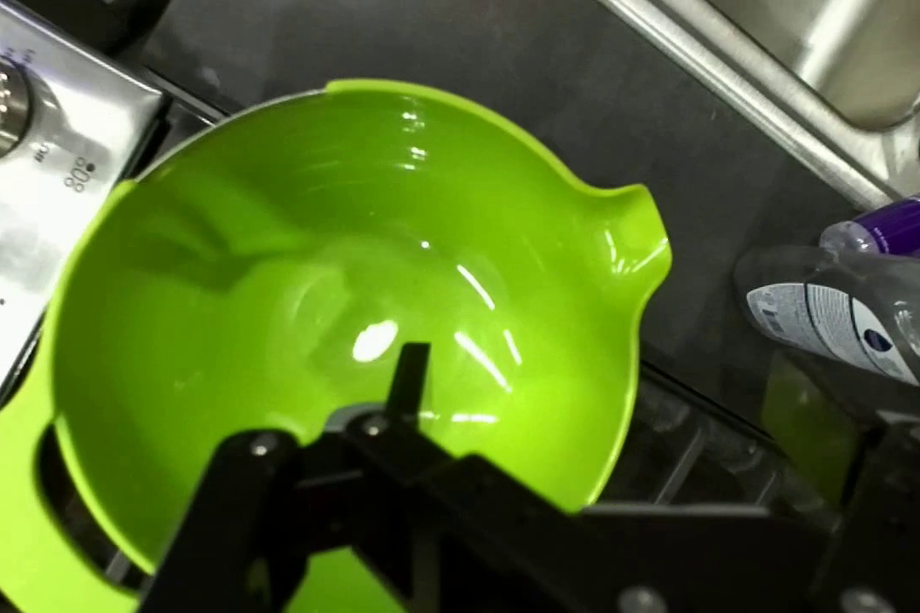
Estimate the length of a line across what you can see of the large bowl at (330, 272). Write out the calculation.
Physical span ~ 21.6 cm
Edge pixels: (17, 394), (670, 248)
Span in pixels = sqrt((670 - 17)**2 + (394 - 248)**2) = 669 px
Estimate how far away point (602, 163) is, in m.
0.42
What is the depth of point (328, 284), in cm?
26.9
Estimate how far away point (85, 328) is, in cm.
19.4
